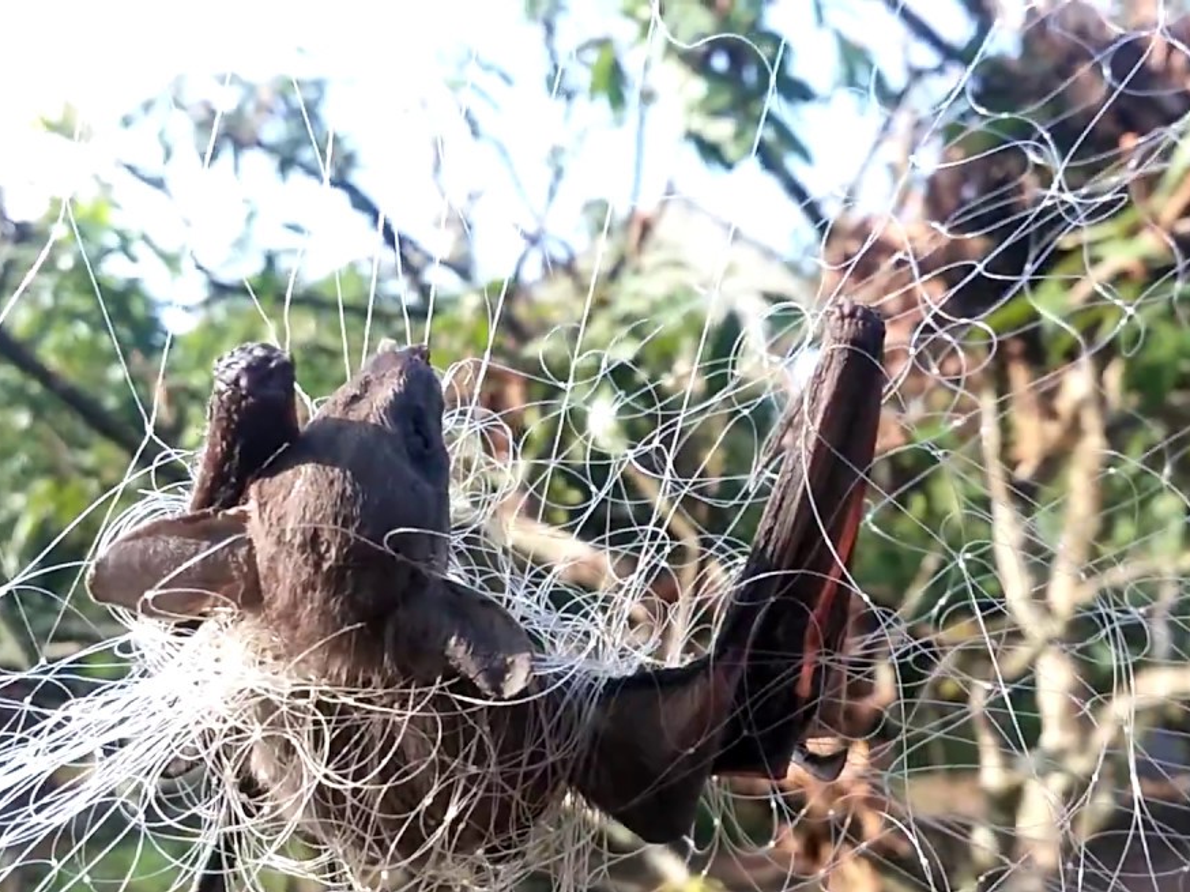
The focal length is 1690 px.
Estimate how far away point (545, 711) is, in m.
0.243
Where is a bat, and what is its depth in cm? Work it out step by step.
Location: (456, 646)
Edge pixels: (94, 597), (840, 632)
Size in pixels = √((840 − 94)² + (632 − 597)²) = 747 px
Actual size ≈ 10.5 cm
Distance from the camera = focal length × actual size ÷ size in pixels = 1690 × 10.5 ÷ 747 = 23.8 cm
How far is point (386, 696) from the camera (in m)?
0.235
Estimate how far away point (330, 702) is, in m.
0.238
